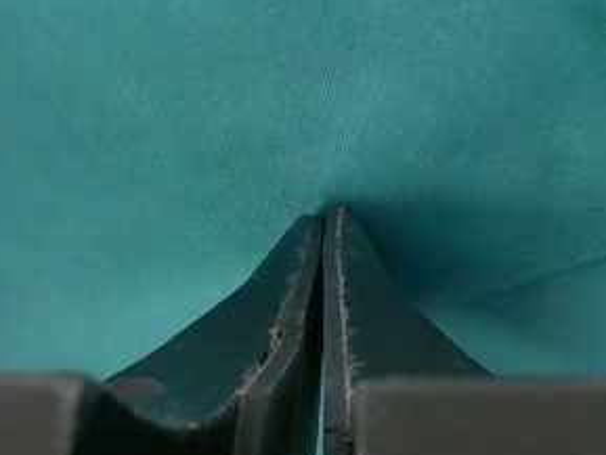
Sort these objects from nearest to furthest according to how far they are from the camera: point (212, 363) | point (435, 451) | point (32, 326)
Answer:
point (435, 451) → point (212, 363) → point (32, 326)

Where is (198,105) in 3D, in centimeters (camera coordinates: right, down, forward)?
(-1.9, -2.2, 15.1)

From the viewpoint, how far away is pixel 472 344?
15.2 cm

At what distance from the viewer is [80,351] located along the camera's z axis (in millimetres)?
201

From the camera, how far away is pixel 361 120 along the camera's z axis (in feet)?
0.452

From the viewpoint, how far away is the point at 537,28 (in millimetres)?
118

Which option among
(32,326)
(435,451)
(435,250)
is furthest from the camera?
(32,326)

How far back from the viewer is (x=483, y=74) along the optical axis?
0.125 meters

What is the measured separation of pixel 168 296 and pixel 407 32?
0.082 m

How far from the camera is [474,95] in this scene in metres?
0.127

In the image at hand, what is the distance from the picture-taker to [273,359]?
3.39 inches

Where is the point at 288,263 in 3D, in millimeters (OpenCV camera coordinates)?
(-2, 5, 117)

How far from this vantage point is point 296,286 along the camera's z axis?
0.356 feet

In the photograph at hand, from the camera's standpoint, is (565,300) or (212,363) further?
(565,300)

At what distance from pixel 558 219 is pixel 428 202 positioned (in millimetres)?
22

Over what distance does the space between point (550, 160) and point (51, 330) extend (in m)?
0.128

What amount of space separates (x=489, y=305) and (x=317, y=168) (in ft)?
0.127

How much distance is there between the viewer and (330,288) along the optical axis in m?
0.109

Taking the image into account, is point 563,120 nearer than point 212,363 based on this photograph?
No

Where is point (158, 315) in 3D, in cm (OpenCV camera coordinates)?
(-3.1, 1.8, 18.4)

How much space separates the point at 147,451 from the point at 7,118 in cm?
14.4

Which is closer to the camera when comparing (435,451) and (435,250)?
(435,451)
